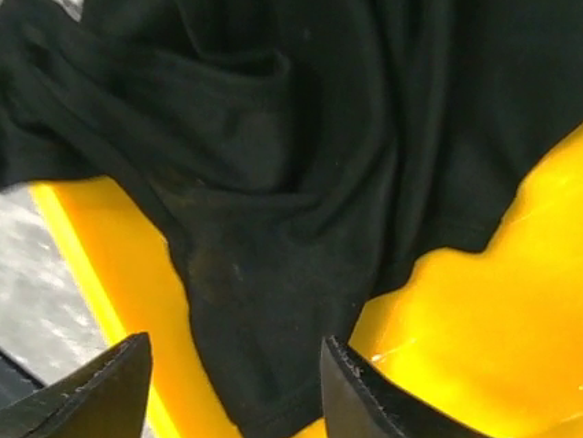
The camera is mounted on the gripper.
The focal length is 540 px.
(1) If a hook dragged the yellow tray at (541, 339) horizontally until it lined up with the picture's centre, would it move left or right?
Solution: left
(2) Where, right or left, would the yellow tray at (541, 339) be in a left-right mirrored copy of the picture?
Solution: left
